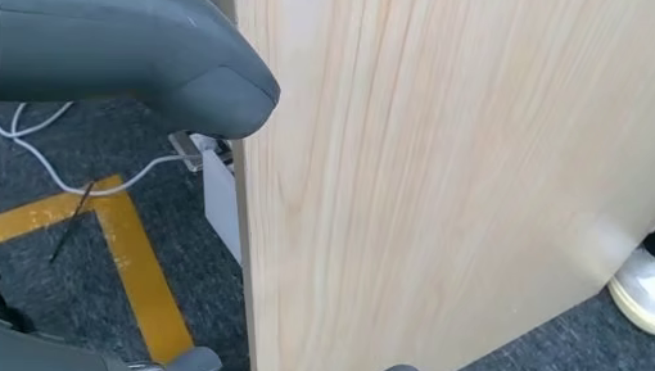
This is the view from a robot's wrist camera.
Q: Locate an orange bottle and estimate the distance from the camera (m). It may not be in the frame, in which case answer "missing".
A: missing
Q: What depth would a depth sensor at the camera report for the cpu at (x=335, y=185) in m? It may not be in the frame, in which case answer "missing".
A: missing
